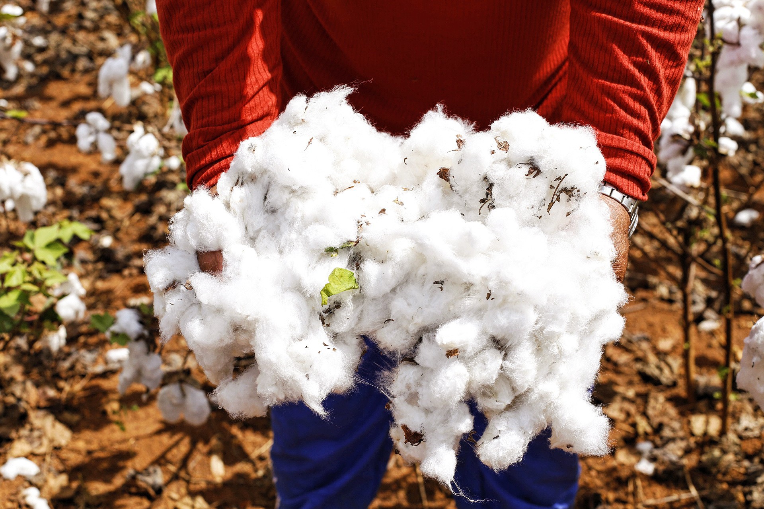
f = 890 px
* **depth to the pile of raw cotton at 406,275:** 0.823 meters
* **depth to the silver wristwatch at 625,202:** 0.837 meters
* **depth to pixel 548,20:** 0.893 meters
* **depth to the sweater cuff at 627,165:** 0.829 meters
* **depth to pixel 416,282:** 0.820 meters
